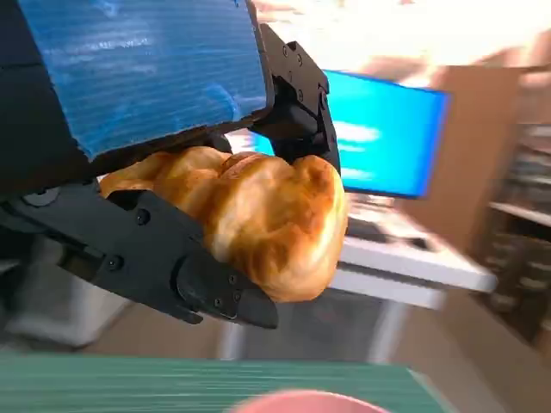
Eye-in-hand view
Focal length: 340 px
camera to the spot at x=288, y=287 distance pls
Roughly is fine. Depth: 12 centimeters.
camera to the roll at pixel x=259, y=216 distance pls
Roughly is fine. Depth: 12 centimeters.
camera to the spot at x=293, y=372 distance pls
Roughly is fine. Depth: 45 centimeters.
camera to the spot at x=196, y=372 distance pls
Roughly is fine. Depth: 41 centimeters.
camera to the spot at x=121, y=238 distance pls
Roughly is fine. Depth: 8 centimeters.
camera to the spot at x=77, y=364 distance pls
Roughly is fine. Depth: 37 centimeters.
